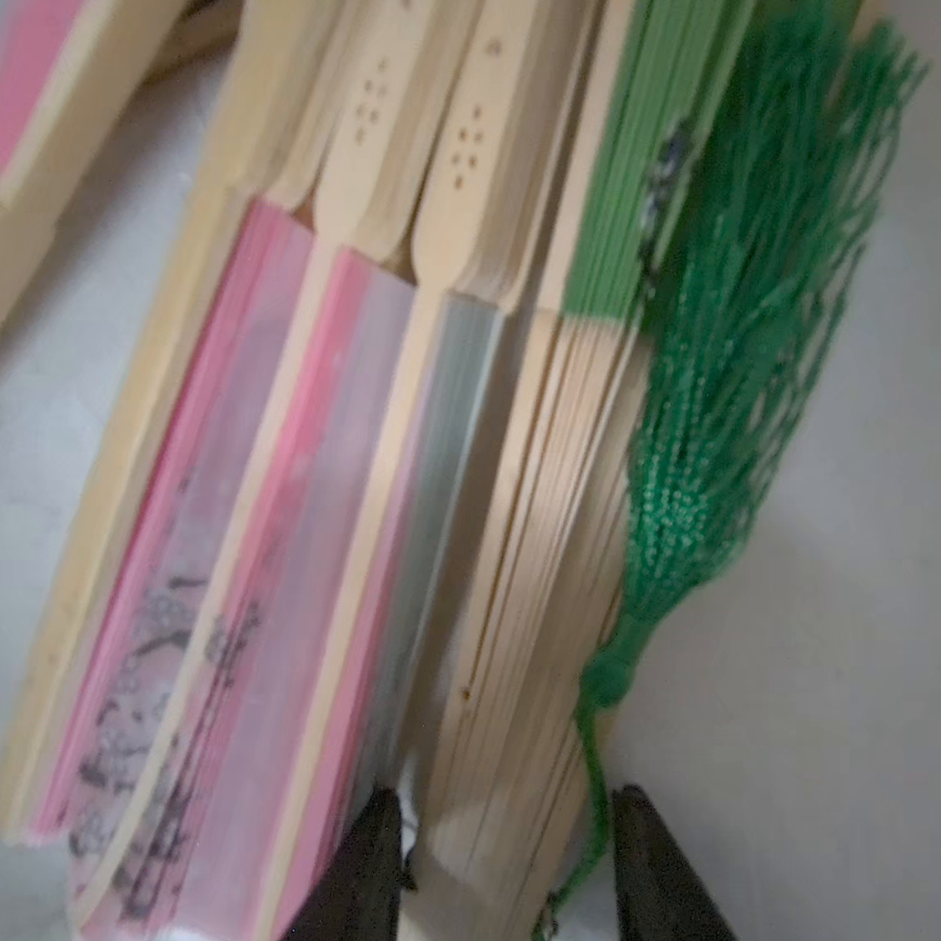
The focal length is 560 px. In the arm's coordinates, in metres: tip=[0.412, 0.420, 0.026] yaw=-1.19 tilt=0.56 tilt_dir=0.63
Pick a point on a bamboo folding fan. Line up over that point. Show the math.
Bamboo folding fan: pixel (510, 692)
Where the gripper would land: (515, 819)
Gap right in the image ≈ 0.000 m
Gap up in the image ≈ 0.022 m
Image right, in the arm's axes = (cos(yaw), sin(yaw)) = (cos(-1.19), sin(-1.19)) = (0.372, -0.928)
Image up, in the arm's axes = (-sin(yaw), cos(yaw)) = (0.928, 0.372)
Move = gap right * image right + gap up * image up = 0.000 * (0.372, -0.928) + 0.022 * (0.928, 0.372) = (0.020, 0.008) m
Target = tip + move = (0.412, 0.420) + (0.020, 0.008) = (0.432, 0.428) m
Distance to move = sqrt(0.020^2 + 0.008^2) = 0.022 m
Lined up before the move (within 0.02 m)? 0.022 >= 0.02, so no
